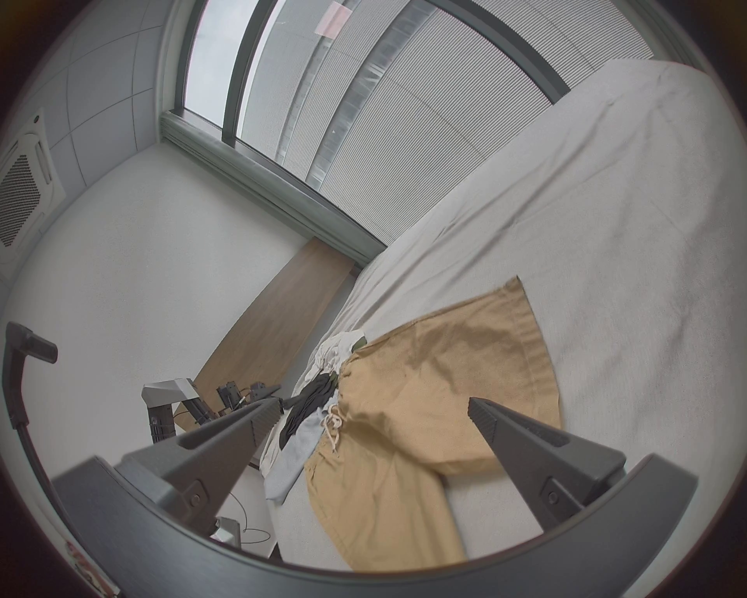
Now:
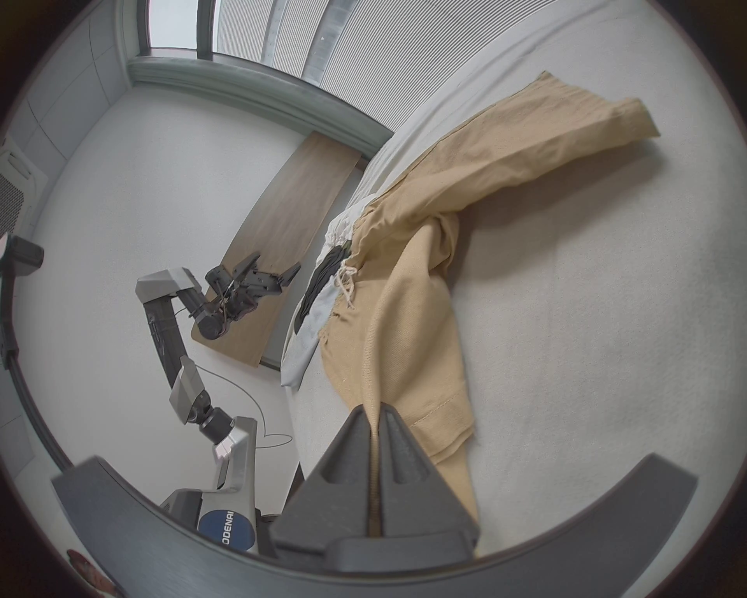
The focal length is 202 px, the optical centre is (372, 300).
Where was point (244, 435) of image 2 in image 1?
[229, 536]
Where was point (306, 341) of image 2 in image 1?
[291, 462]
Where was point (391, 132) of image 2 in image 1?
[384, 246]
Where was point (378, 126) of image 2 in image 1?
[372, 240]
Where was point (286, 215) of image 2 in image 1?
[280, 317]
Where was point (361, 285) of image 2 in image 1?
[345, 438]
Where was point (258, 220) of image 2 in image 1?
[254, 319]
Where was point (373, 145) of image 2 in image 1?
[366, 256]
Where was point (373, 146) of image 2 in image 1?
[366, 257]
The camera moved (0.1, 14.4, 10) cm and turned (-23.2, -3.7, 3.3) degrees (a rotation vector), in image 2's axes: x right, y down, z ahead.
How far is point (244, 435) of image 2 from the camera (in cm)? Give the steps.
Match in image 1: (229, 536)
Lens distortion: too large to triangulate
Estimated depth ≈ 37.6 cm
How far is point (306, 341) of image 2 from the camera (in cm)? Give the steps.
Match in image 1: (291, 462)
Lens distortion: too large to triangulate
Estimated depth ≈ 52.1 cm
